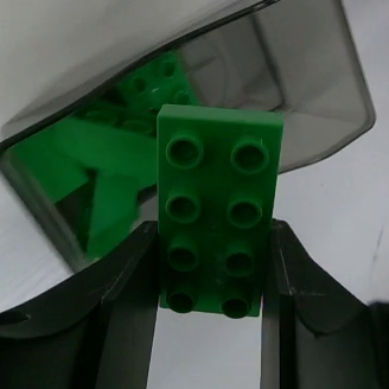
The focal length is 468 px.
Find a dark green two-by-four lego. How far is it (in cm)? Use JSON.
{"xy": [218, 208], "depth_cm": 12.4}
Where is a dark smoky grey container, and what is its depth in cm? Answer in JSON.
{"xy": [318, 53], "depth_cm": 24.5}
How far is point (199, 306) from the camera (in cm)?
14.0
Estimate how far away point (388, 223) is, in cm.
35.0
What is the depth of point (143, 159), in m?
0.19
